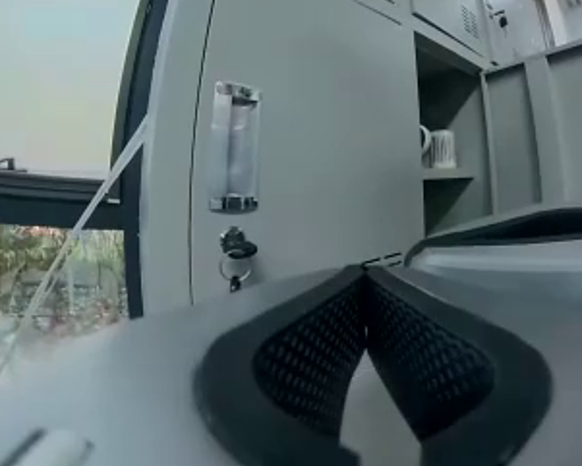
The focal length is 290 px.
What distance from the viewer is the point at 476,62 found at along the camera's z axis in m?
0.429

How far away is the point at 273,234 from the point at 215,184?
2.70 inches

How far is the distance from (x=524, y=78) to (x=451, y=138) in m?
0.195

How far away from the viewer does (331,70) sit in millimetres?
280

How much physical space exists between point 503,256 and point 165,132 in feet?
0.764

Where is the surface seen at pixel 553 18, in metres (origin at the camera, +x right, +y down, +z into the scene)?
(5.194, -3.936, 3.179)

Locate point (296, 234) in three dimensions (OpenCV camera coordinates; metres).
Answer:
(0.005, 0.002, 0.288)

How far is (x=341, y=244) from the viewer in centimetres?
31.4

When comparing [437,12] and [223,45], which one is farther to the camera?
[437,12]

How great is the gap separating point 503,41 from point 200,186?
783mm

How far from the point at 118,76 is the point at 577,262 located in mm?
1103

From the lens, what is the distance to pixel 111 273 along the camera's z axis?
0.913 metres

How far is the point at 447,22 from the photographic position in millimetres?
374

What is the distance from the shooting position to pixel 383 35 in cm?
30.9

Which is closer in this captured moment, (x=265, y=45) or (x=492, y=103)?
(x=265, y=45)

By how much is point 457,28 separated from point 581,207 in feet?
1.658

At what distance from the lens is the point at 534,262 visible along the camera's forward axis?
0.247 feet

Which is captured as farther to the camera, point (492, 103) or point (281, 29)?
point (492, 103)

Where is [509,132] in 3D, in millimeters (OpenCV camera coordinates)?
(421, -170, 441)

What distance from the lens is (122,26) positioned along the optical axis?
781mm

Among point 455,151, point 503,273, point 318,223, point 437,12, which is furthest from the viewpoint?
point 455,151

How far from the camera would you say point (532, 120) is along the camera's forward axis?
390mm

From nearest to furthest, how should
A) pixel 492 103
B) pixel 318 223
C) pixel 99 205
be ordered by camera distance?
pixel 318 223, pixel 492 103, pixel 99 205
